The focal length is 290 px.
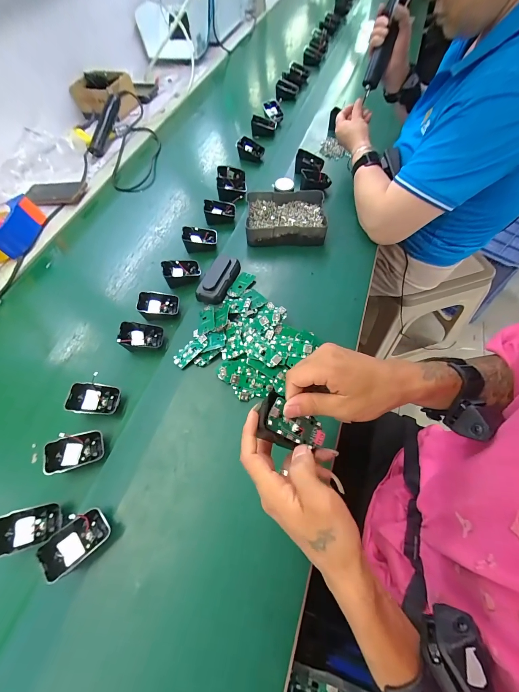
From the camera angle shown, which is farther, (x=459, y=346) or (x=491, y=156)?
(x=459, y=346)

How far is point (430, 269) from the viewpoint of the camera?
0.726m

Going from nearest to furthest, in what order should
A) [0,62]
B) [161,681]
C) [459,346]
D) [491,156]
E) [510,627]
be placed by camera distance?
[510,627] < [161,681] < [491,156] < [0,62] < [459,346]

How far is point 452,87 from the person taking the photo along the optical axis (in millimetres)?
478

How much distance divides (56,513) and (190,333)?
0.301m

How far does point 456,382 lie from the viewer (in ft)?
0.995

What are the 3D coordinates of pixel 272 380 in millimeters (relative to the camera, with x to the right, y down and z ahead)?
(20, 53, 434)

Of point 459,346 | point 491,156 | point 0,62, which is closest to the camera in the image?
point 491,156

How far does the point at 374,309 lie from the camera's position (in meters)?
1.131

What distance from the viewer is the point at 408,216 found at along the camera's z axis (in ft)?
1.690

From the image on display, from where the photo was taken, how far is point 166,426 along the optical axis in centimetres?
41.6

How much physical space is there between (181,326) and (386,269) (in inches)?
22.14

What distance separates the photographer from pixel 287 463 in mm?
295

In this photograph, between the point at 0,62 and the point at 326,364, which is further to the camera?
the point at 0,62

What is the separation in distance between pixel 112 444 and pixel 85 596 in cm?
17.5

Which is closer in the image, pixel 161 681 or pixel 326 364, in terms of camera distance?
pixel 326 364

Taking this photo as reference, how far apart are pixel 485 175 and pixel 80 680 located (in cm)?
83.9

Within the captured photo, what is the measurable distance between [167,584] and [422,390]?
359 millimetres

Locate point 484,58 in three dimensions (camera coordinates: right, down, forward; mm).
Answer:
(346, -442, 443)

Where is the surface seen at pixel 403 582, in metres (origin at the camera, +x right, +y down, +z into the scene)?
(0.201, 0.330, 0.400)

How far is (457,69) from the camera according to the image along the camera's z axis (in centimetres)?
48.3

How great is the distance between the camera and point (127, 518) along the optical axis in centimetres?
36.8

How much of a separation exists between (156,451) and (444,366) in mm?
376
